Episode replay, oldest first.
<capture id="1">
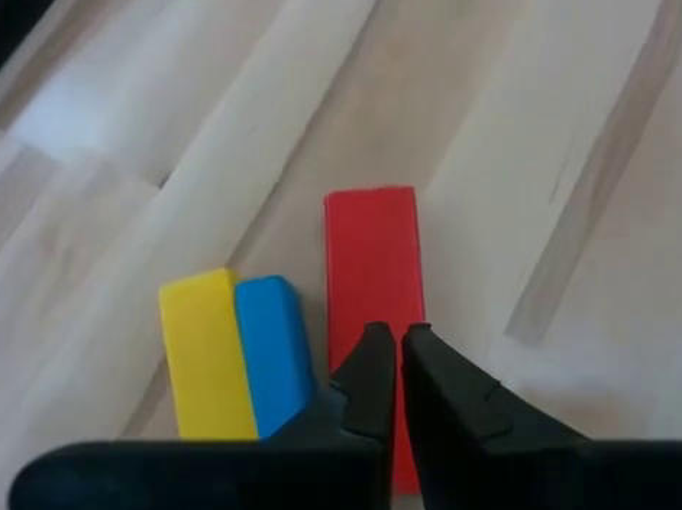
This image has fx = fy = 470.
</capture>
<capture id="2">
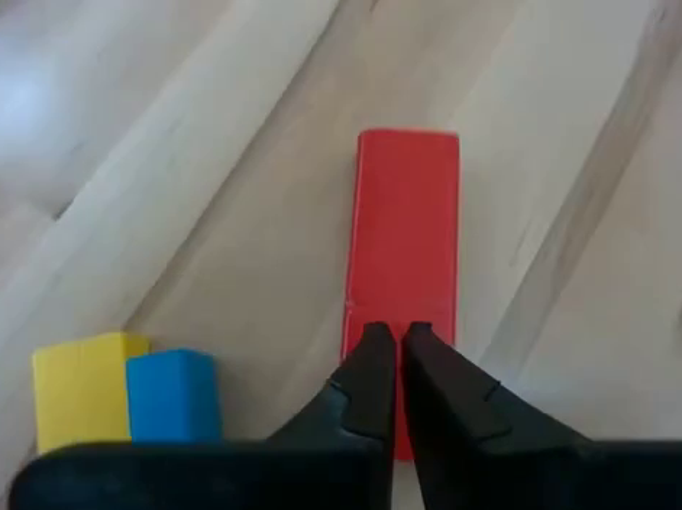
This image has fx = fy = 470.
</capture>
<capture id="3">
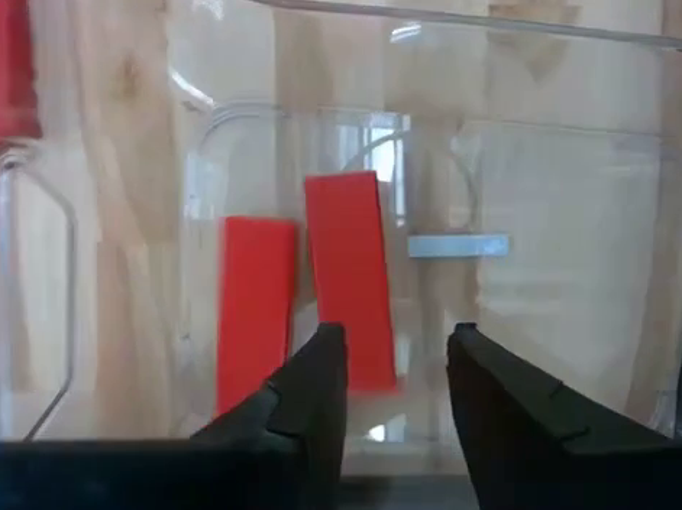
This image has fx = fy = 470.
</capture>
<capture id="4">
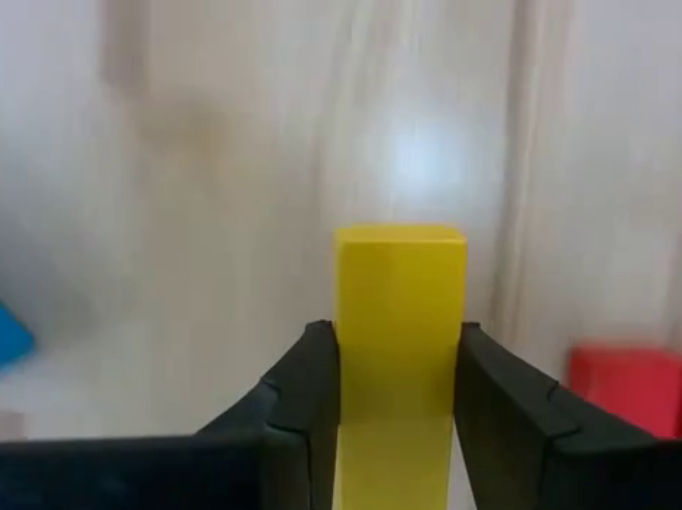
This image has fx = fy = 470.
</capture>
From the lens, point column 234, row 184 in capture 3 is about 20.5 cm away.
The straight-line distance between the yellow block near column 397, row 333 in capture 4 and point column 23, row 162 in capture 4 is 11.9 cm.
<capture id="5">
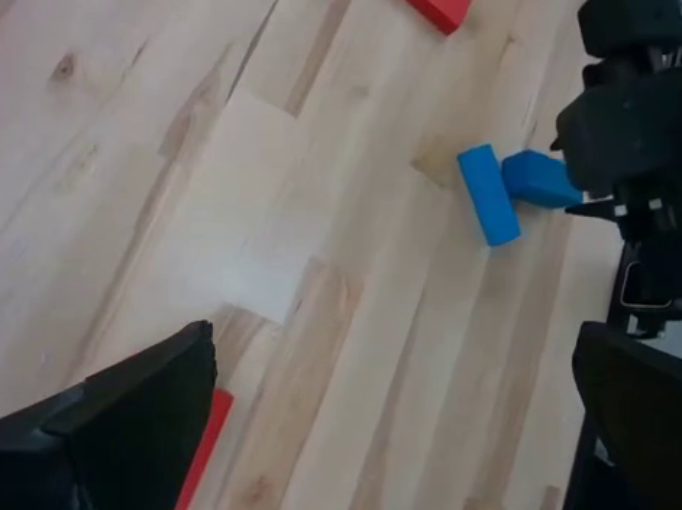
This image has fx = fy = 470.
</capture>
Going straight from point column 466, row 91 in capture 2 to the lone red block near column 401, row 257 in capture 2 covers 6.9 cm.
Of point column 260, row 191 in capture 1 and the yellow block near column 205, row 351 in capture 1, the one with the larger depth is point column 260, row 191 in capture 1.
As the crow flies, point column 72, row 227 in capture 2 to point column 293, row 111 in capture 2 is 7.9 cm.
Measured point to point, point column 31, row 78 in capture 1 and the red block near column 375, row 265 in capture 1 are 17.0 cm apart.
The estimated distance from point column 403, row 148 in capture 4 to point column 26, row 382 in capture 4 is 13.4 cm.
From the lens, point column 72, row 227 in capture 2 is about 14.8 cm away.
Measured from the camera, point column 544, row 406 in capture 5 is 37.4 cm away.
